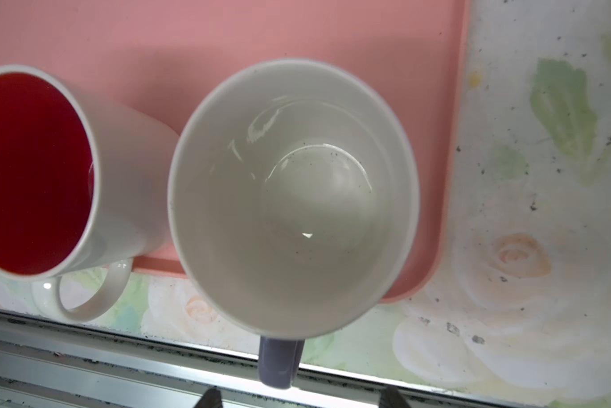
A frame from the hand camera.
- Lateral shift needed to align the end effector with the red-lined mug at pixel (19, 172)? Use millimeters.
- 145 millimeters to the left
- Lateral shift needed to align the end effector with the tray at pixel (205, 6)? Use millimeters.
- 56 millimeters to the left
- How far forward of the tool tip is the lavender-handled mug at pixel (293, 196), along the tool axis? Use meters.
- 0.110 meters
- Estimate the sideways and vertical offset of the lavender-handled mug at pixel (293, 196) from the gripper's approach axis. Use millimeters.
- 2 millimeters to the left and 25 millimeters up
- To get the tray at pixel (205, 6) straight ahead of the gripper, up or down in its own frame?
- up
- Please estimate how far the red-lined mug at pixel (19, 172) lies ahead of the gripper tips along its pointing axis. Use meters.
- 0.094 meters
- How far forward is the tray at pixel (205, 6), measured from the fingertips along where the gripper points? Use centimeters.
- 16.7 centimeters
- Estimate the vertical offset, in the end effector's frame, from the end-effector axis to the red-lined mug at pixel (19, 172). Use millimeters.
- 44 millimeters up
